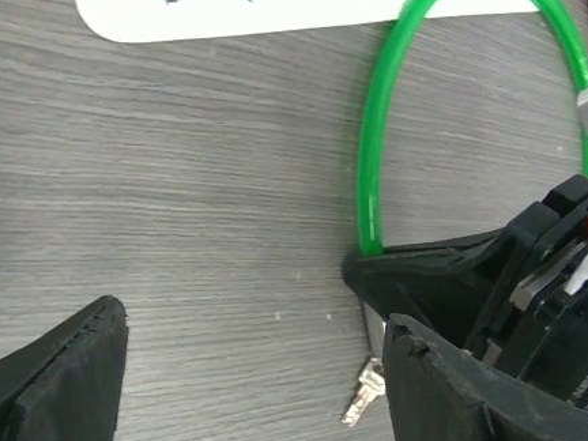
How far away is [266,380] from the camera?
29.0 cm

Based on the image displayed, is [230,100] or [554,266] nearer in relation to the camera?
[554,266]

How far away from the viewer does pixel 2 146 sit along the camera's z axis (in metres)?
0.21

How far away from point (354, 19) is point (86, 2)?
0.14 m

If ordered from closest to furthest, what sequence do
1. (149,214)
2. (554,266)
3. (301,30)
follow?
(554,266) < (149,214) < (301,30)

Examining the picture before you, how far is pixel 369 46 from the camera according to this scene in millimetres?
318

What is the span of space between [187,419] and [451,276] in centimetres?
13.4

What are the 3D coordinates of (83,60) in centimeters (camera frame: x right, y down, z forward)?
(-8.0, -6.1, 22.3)

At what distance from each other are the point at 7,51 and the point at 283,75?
124mm

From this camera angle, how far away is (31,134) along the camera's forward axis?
213mm

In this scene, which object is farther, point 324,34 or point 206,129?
point 324,34

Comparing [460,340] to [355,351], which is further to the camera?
[355,351]

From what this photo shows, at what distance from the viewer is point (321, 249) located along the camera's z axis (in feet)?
1.01

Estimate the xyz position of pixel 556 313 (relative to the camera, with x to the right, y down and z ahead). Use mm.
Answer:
(92, 33, 208)

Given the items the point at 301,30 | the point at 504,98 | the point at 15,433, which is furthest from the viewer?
the point at 504,98

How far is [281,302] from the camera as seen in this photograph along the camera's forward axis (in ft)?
0.96

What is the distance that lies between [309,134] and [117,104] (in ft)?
0.33

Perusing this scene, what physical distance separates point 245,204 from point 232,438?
113 mm

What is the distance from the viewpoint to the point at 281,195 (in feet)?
0.94

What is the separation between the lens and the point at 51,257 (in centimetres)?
22.0

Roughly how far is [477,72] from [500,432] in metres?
0.34

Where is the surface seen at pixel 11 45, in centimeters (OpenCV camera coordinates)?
(-10.0, -6.2, 20.7)

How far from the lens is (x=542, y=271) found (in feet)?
0.71
